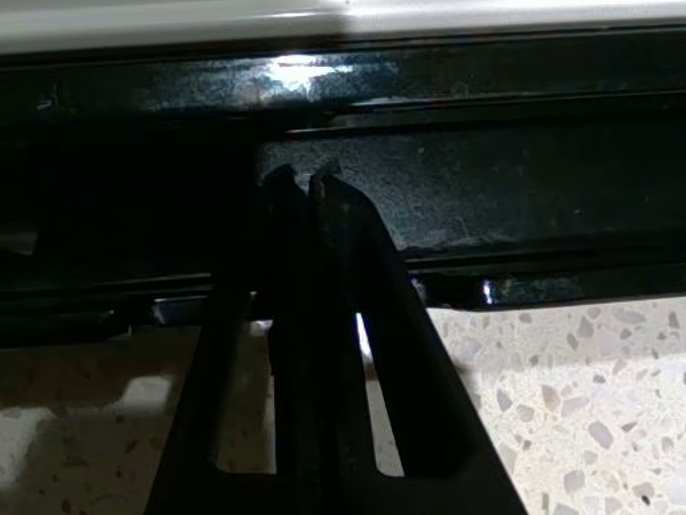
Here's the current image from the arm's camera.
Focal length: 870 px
> What's the distance from my viewpoint to the speckled counter @ (646, 455)? Report lengths in cm.
18.0 cm from the camera.
> Please tell me the depth of the spot at (59, 107) as seen from the camera. Report lengths in cm.
Looks like 9.3 cm.
> Would the spot at (614, 321) be more than 8 cm from the camera in this shot? Answer yes or no.
Yes.
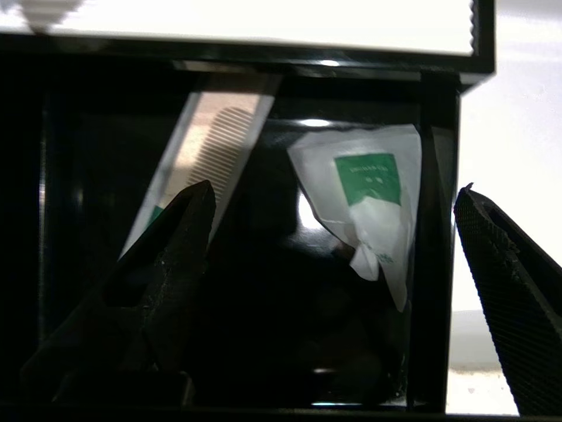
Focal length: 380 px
> What's the distance from my viewpoint to the green label @ (367, 193)? Report lengths in cm.
17.8 cm from the camera.
> Please tell me the depth of the comb packet @ (216, 140) as seen from the camera. Report lengths in cm.
Looks like 19.5 cm.
> Would the spot at (169, 29) be more than 6 cm from the camera in this shot? Answer yes or no.
Yes.
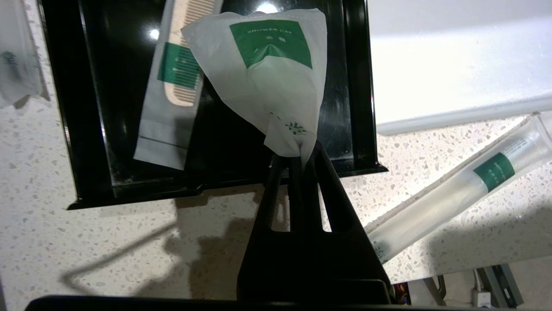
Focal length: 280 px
> What's the distance from my viewpoint to the spot at (26, 275)? Report lengths in cm.
22.5 cm from the camera.
> Please tell me the depth of the open black box @ (107, 129) as seen from the camera. Report lengths in cm.
Looks like 21.3 cm.
> Would the spot at (354, 170) be more than 8.8 cm from the camera in this shot? Answer yes or no.
Yes.
